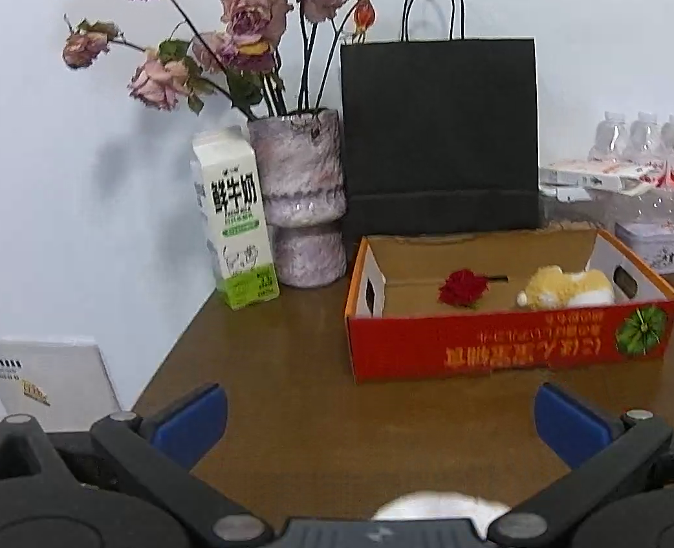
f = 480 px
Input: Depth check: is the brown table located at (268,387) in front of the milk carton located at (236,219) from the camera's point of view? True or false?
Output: true
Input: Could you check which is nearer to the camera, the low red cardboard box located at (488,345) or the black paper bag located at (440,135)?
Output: low red cardboard box
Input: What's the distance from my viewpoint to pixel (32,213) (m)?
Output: 0.821
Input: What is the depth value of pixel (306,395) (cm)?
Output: 44.9
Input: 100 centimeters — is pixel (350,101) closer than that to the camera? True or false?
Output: true
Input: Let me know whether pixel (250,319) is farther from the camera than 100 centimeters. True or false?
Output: false
